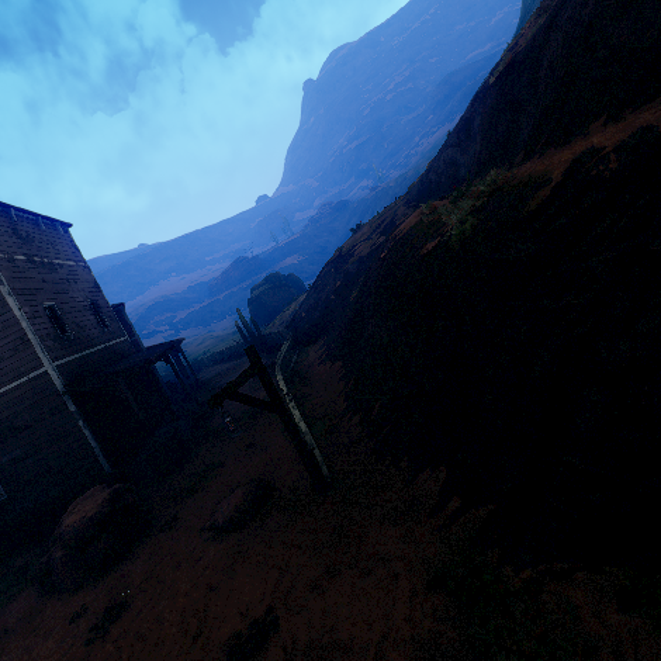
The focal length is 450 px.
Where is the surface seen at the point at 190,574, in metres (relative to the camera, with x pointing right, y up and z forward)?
(-2.53, -4.37, 8.03)

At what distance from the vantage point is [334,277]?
28345 mm

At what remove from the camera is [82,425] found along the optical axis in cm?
1418

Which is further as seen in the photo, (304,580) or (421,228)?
(421,228)

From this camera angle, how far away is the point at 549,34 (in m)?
10.7

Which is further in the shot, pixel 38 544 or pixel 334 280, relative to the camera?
pixel 334 280

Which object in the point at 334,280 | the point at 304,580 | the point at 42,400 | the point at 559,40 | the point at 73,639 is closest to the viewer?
the point at 304,580

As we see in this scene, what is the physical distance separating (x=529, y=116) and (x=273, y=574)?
37.7ft

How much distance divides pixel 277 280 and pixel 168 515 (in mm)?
49955

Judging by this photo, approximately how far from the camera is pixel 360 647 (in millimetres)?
5051

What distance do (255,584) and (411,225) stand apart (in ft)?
27.6

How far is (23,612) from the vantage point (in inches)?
389

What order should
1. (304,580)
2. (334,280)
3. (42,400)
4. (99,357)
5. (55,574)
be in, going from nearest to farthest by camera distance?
(304,580) → (55,574) → (42,400) → (99,357) → (334,280)

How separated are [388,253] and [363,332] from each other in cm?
326

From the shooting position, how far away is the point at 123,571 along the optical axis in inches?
379

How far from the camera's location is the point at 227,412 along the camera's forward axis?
7040 millimetres

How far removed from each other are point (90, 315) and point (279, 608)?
16.4m

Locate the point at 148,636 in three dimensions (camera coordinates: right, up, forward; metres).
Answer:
(-2.92, -4.88, 7.12)

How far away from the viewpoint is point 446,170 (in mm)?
23646

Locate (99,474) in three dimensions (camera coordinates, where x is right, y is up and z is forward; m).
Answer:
(-7.66, -4.74, 14.45)

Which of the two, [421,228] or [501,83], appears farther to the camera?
[501,83]

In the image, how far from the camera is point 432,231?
379 inches

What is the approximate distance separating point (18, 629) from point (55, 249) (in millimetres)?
14386
